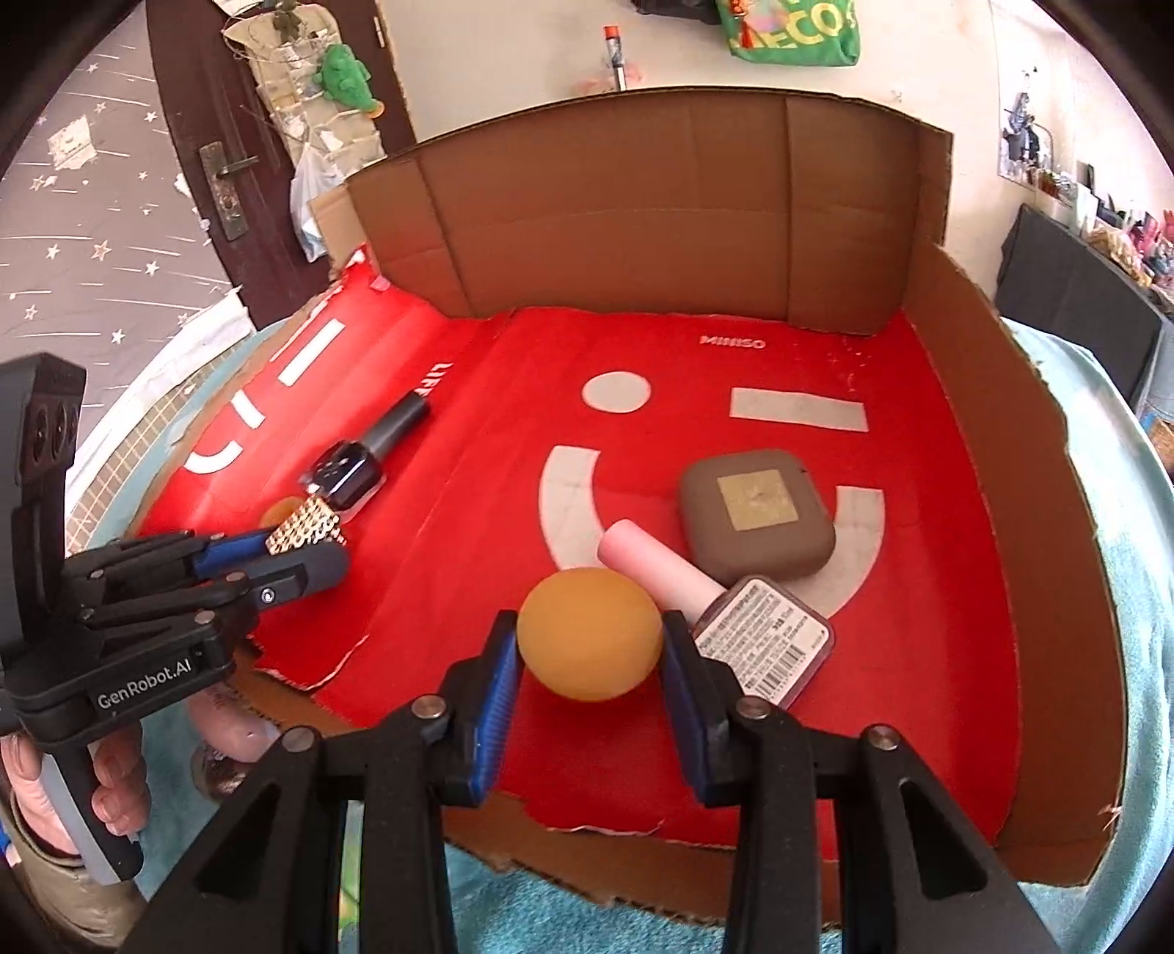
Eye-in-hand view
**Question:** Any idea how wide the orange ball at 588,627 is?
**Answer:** About 3.7 cm

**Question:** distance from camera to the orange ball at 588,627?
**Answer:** About 11.0 cm

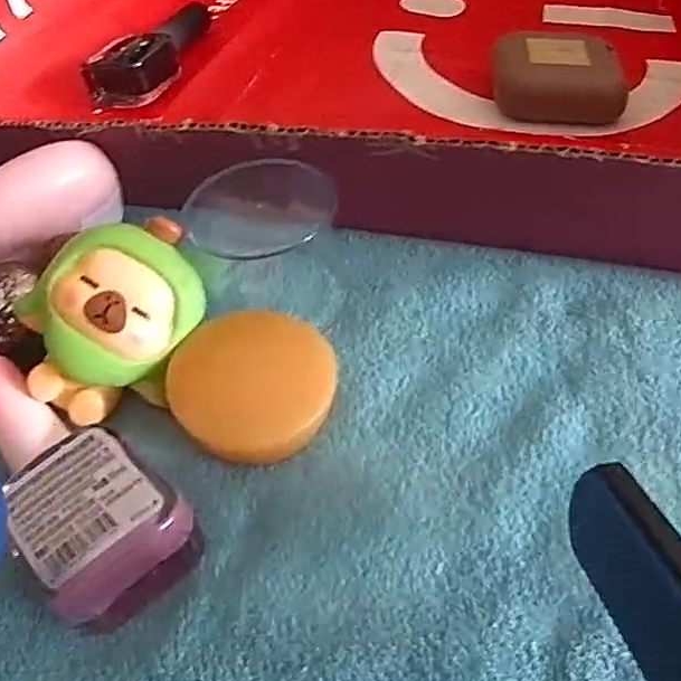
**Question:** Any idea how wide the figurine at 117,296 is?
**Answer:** About 3.9 cm

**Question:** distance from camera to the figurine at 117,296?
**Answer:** About 15.1 cm

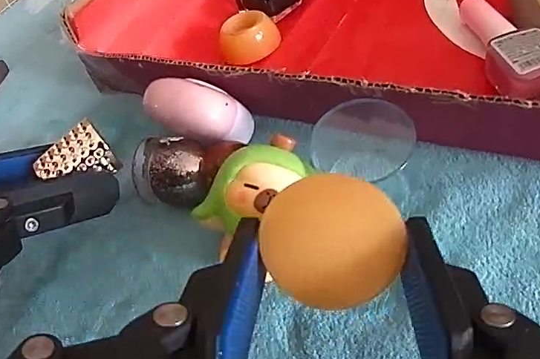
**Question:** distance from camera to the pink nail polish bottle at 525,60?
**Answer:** About 18.7 cm

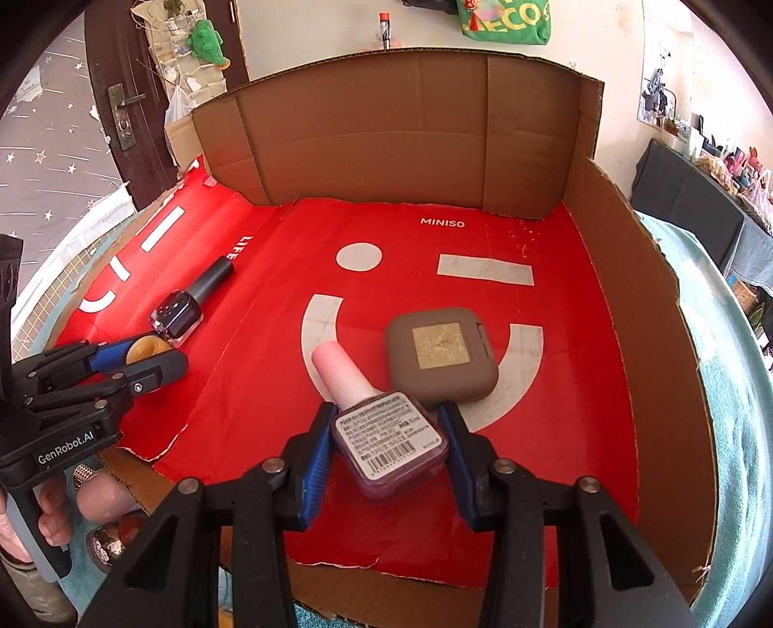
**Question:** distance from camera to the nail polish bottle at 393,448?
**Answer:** About 9.4 cm

